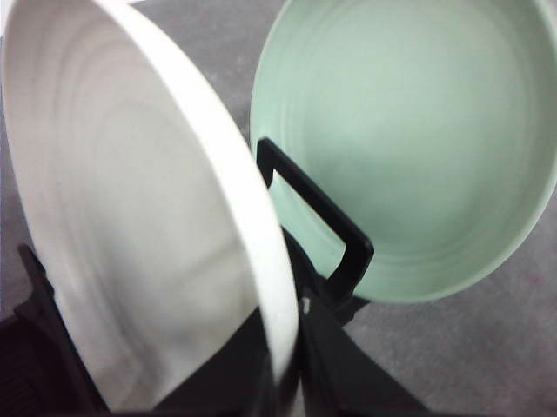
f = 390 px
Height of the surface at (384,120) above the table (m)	0.097
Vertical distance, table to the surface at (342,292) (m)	0.031
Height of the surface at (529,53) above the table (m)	0.167
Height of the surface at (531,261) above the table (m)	0.000
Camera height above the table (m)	0.261
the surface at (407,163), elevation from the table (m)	0.088
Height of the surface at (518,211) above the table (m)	0.116
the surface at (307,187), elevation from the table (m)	0.077
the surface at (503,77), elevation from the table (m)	0.150
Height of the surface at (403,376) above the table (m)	0.000
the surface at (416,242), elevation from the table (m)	0.062
